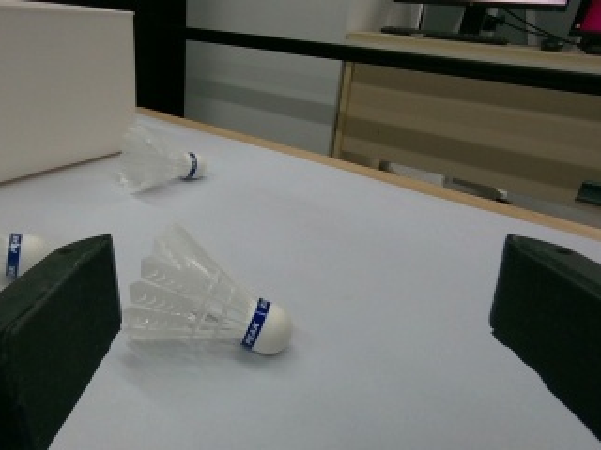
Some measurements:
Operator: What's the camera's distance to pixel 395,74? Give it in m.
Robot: 1.399 m
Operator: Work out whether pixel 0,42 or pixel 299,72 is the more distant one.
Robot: pixel 299,72
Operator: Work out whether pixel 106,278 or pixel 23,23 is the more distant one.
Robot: pixel 23,23
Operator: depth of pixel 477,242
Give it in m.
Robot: 0.353 m
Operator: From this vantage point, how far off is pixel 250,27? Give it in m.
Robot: 1.498 m
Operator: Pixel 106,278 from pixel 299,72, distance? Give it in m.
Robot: 1.564 m
